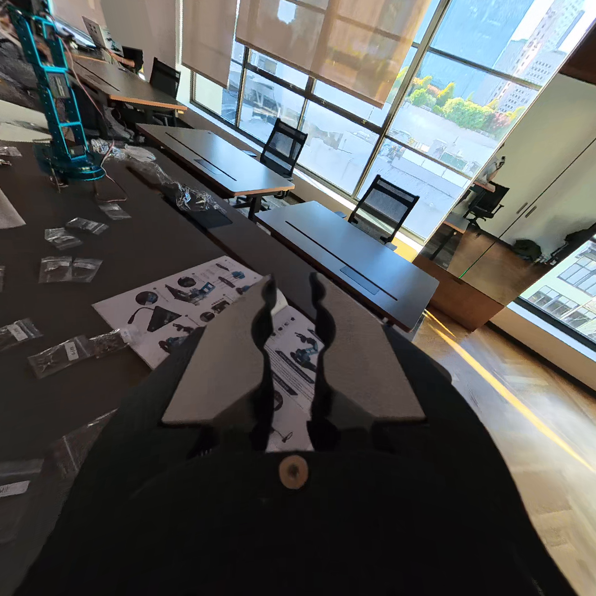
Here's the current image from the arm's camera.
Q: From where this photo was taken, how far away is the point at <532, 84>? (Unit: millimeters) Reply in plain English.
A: The camera sees the point at <532, 84> at a depth of 2232 mm.
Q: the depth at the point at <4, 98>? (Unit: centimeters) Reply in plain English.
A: Measured from the camera, the point at <4, 98> is 303.0 cm away.
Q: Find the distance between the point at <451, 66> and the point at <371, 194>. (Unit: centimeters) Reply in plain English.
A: A string stretched from the point at <451, 66> to the point at <371, 194> would measure 160.1 cm.
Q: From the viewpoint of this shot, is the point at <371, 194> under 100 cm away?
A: no
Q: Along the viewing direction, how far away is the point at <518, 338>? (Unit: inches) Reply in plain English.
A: In camera coordinates, the point at <518, 338> has a depth of 109.2 in.
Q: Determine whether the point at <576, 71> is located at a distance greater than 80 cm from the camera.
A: yes
